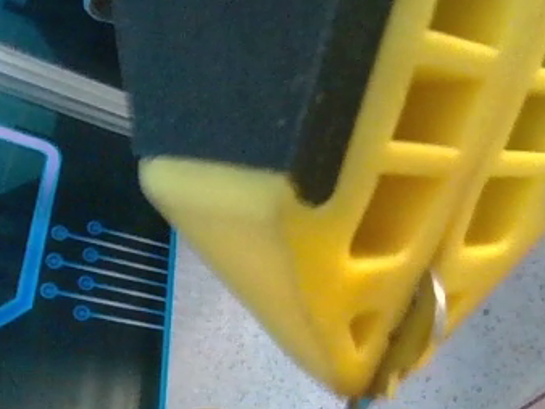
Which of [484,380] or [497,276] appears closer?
[497,276]

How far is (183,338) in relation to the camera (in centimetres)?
65.8

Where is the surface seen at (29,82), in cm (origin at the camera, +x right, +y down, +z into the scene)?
(-29.6, -14.9, 77.6)

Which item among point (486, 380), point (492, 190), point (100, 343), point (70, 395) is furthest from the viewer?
point (100, 343)

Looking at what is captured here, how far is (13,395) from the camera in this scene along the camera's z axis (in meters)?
0.622

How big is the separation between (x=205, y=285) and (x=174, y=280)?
8.8cm

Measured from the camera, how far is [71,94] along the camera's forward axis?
0.796m

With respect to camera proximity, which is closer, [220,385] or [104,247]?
[220,385]

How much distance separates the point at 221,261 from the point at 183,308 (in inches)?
24.48

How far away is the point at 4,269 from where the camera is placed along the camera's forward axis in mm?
680

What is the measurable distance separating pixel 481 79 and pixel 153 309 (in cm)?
72.0

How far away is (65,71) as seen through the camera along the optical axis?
2.614 ft

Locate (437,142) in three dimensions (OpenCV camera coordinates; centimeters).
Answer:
(1.7, -0.7, 6.6)

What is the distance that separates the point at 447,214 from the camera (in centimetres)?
6.9

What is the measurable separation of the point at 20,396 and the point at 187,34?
64.2 centimetres

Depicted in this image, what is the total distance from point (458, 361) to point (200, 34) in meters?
0.305

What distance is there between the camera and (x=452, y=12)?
0.063 meters

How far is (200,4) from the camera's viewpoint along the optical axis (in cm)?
6.5

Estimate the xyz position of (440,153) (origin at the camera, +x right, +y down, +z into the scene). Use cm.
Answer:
(1.7, -0.5, 6.3)

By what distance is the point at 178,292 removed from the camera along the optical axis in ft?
2.325

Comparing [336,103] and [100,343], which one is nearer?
[336,103]

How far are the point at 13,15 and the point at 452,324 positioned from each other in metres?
0.764

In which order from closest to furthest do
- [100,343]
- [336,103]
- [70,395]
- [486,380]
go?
[336,103] < [486,380] < [70,395] < [100,343]
